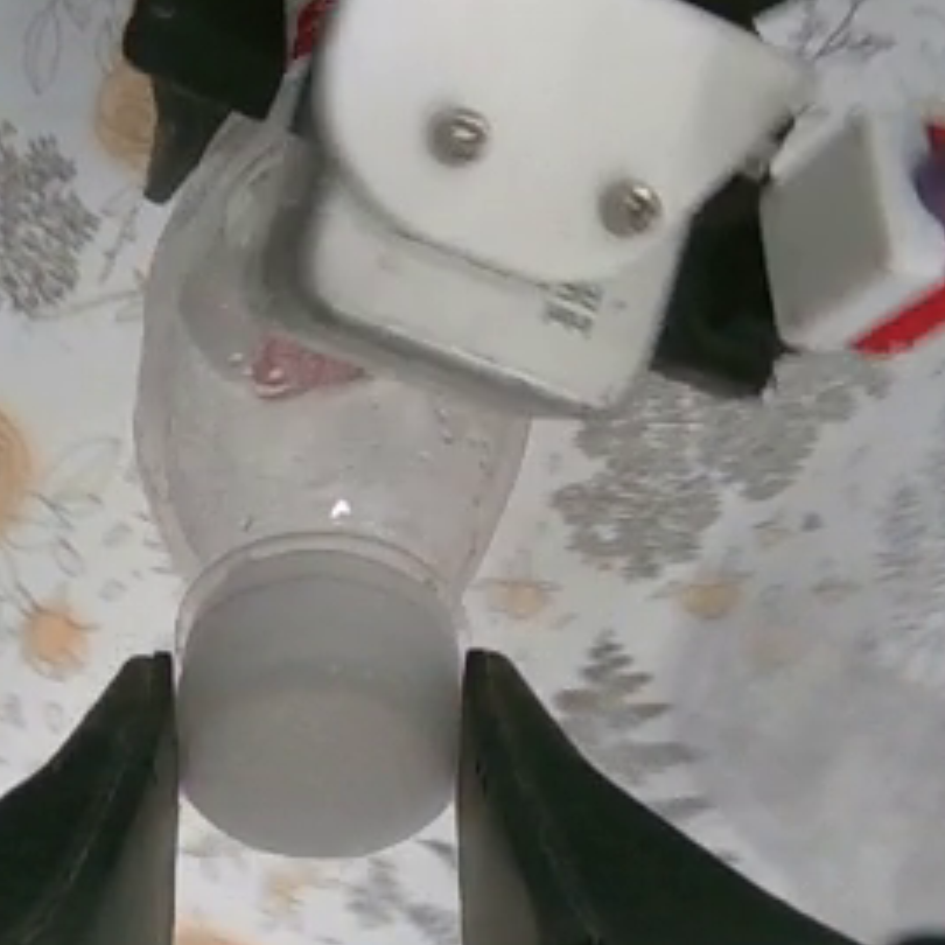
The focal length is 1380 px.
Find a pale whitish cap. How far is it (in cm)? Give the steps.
Position in the image: (320, 659)
Edge pixels: (320, 540), (320, 855)
Size in the image = 855 - 540 = 315 px
Physical size ≈ 3.2 cm
Depth = focal length × physical size / size in the image = 1380 × 3.2 / 315 = 14.0 cm
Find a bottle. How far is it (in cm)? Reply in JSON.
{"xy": [327, 495], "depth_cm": 15.6}
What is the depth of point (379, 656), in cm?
13.4
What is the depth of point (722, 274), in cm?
15.0
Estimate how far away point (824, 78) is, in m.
0.384
